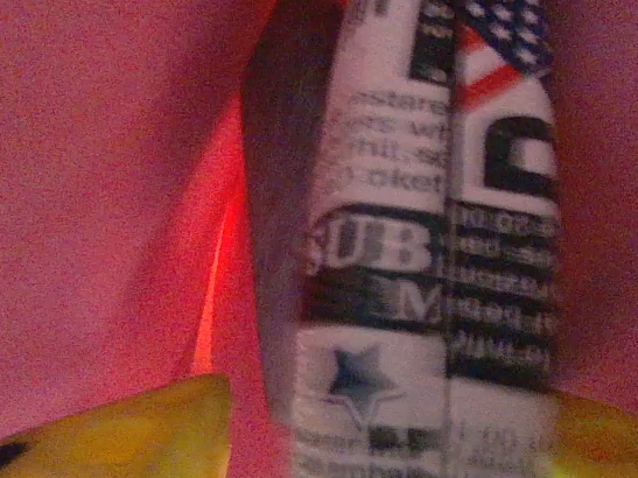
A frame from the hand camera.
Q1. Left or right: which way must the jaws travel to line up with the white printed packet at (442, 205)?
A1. right

